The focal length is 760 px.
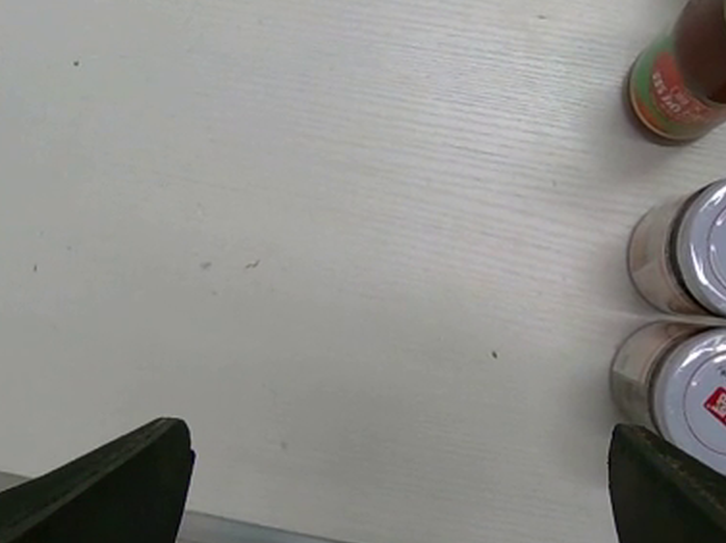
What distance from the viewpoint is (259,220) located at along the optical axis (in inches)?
16.10

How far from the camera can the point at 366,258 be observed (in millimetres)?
403

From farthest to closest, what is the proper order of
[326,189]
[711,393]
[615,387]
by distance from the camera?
1. [326,189]
2. [615,387]
3. [711,393]

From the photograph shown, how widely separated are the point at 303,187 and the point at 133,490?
0.965 feet

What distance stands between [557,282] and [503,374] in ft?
0.185

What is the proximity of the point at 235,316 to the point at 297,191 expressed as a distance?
74 mm

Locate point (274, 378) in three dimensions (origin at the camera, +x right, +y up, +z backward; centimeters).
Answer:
(-4.7, -5.7, -40.6)

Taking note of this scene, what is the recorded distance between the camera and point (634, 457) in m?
0.125

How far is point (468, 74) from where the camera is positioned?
15.77 inches

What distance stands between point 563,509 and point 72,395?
0.273 m

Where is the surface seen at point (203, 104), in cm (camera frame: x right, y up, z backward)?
(-8.2, 8.6, -41.3)

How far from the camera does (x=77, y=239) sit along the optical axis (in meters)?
0.418

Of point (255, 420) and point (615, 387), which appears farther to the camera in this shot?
point (255, 420)

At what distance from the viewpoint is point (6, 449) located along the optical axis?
16.54 inches

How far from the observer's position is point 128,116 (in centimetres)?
41.7

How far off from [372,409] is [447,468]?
52 mm

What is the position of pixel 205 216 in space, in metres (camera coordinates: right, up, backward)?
(-0.082, 0.028, -0.412)

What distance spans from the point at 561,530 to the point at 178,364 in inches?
8.86

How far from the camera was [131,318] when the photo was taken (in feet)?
1.360

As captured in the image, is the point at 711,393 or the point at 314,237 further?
the point at 314,237

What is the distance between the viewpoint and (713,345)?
29.5 cm

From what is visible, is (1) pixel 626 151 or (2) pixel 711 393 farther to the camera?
(1) pixel 626 151

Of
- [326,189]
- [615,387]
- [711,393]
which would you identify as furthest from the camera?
[326,189]
